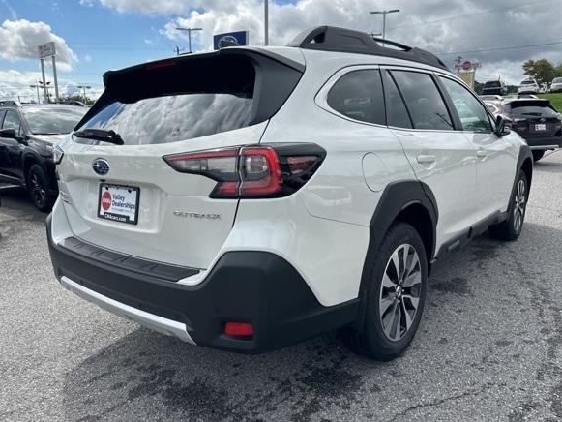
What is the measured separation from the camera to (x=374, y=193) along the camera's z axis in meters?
2.46

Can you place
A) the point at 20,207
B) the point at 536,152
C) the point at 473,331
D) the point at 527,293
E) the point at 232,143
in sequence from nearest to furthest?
the point at 232,143 → the point at 473,331 → the point at 527,293 → the point at 20,207 → the point at 536,152

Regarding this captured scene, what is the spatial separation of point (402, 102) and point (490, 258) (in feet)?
7.72

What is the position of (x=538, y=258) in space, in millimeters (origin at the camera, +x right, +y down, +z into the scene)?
(2474, 460, 4652)

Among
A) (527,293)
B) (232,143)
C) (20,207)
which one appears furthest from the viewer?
(20,207)

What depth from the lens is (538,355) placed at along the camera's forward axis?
2.87m

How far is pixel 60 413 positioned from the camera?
2.44 m

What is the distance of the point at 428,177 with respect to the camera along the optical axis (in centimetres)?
302

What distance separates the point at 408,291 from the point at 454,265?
1779 mm

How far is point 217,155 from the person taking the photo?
81.0 inches

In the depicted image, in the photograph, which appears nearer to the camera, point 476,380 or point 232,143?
point 232,143

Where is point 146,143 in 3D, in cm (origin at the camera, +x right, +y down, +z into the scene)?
(-66, -33, 235)

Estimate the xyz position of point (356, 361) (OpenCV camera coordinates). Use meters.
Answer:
(0.45, 0.89, 2.86)

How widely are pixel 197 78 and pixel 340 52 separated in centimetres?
81

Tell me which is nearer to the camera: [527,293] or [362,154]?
[362,154]

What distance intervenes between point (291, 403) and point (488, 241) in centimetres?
359

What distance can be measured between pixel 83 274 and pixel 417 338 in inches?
82.2

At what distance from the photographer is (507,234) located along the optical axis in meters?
5.10

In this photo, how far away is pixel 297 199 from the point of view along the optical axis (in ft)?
6.72

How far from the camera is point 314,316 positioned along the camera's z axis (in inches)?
86.6

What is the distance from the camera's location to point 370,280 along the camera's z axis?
251 cm

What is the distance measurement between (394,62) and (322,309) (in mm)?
1776

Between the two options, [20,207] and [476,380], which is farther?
[20,207]
